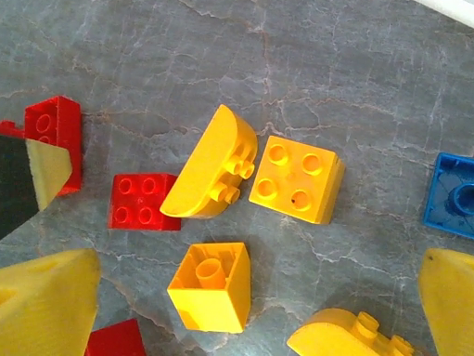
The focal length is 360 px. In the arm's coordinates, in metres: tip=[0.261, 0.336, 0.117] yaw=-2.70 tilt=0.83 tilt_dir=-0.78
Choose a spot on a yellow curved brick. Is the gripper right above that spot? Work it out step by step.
Yellow curved brick: pixel (213, 162)
Where the gripper would land: (330, 257)
Error right in the image ≈ -0.049 m
Error up in the image ≈ 0.046 m
Image right, in the arm's axes = (cos(yaw), sin(yaw)) = (cos(-2.70), sin(-2.70)) = (-0.904, -0.427)
Image up, in the arm's axes = (-sin(yaw), cos(yaw)) = (0.427, -0.904)
Move = error right × image right + error up × image up = -0.049 × (-0.904, -0.427) + 0.046 × (0.427, -0.904) = (0.064, -0.021) m
Target = tip + move = (0.261, 0.336) + (0.064, -0.021) = (0.325, 0.315) m
Distance to move = √(0.064² + (-0.021)²) = 0.067 m
Lined up (within 0.02 m)? 0.067 ≥ 0.02, so no
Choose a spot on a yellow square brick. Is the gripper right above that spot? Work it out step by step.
Yellow square brick: pixel (297, 179)
Where the gripper would land: (330, 257)
Error right in the image ≈ -0.005 m
Error up in the image ≈ 0.033 m
Image right, in the arm's axes = (cos(yaw), sin(yaw)) = (cos(-2.70), sin(-2.70)) = (-0.904, -0.427)
Image up, in the arm's axes = (-sin(yaw), cos(yaw)) = (0.427, -0.904)
Move = error right × image right + error up × image up = -0.005 × (-0.904, -0.427) + 0.033 × (0.427, -0.904) = (0.019, -0.028) m
Target = tip + move = (0.261, 0.336) + (0.019, -0.028) = (0.280, 0.308) m
Distance to move = √(0.019² + (-0.028)²) = 0.034 m
Lined up (within 0.02 m)? 0.034 ≥ 0.02, so no
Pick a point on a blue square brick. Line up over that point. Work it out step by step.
Blue square brick: pixel (473, 199)
Where the gripper would land: (330, 257)
Error right in the image ≈ 0.065 m
Error up in the image ≈ 0.023 m
Image right, in the arm's axes = (cos(yaw), sin(yaw)) = (cos(-2.70), sin(-2.70)) = (-0.904, -0.427)
Image up, in the arm's axes = (-sin(yaw), cos(yaw)) = (0.427, -0.904)
Move = error right × image right + error up × image up = 0.065 × (-0.904, -0.427) + 0.023 × (0.427, -0.904) = (-0.049, -0.049) m
Target = tip + move = (0.261, 0.336) + (-0.049, -0.049) = (0.212, 0.287) m
Distance to move = √((-0.049)² + (-0.049)²) = 0.069 m
Lined up already (within 0.02 m)? 0.069 ≥ 0.02, so no
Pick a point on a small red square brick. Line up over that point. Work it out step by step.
Small red square brick: pixel (145, 201)
Where the gripper would land: (330, 257)
Error right in the image ≈ -0.099 m
Error up in the image ≈ 0.030 m
Image right, in the arm's axes = (cos(yaw), sin(yaw)) = (cos(-2.70), sin(-2.70)) = (-0.904, -0.427)
Image up, in the arm's axes = (-sin(yaw), cos(yaw)) = (0.427, -0.904)
Move = error right × image right + error up × image up = -0.099 × (-0.904, -0.427) + 0.030 × (0.427, -0.904) = (0.102, 0.015) m
Target = tip + move = (0.261, 0.336) + (0.102, 0.015) = (0.363, 0.351) m
Distance to move = √(0.102² + 0.015²) = 0.103 m
Lined up already (within 0.02 m)? 0.103 ≥ 0.02, so no
